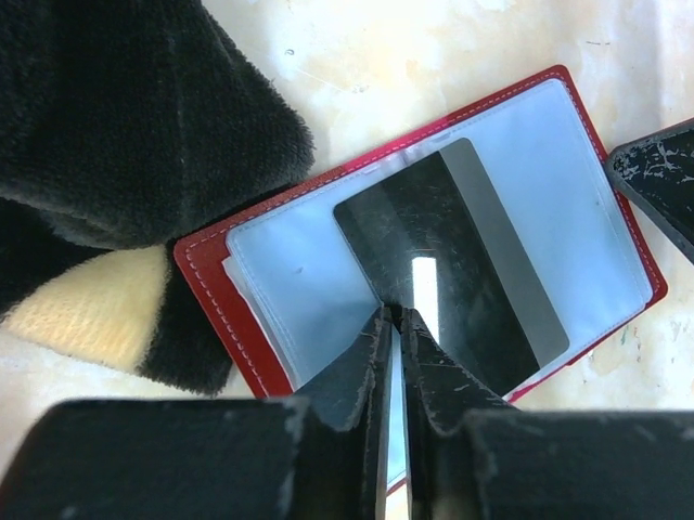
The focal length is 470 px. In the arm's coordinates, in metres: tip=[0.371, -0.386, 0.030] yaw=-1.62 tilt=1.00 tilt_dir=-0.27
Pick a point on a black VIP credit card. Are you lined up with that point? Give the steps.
Black VIP credit card: pixel (424, 224)
Spot straight below the gripper: (392, 320)
Offset right in the picture ≈ 0.010 m
Offset up in the picture ≈ 0.032 m
Picture right, in the arm's axes = (cos(yaw), sin(yaw)) = (cos(-1.62), sin(-1.62)) = (-0.049, -0.999)
Picture up, in the arm's axes = (-sin(yaw), cos(yaw)) = (0.999, -0.049)
Move = offset right × picture right + offset up × picture up = 0.010 × (-0.049, -0.999) + 0.032 × (0.999, -0.049) = (0.031, -0.012) m
Goal = tip + move = (0.371, -0.386) + (0.031, -0.012) = (0.402, -0.398) m
Distance to move = √(0.031² + (-0.012)²) = 0.033 m
Lined up (within 0.02 m)? 0.033 ≥ 0.02, so no
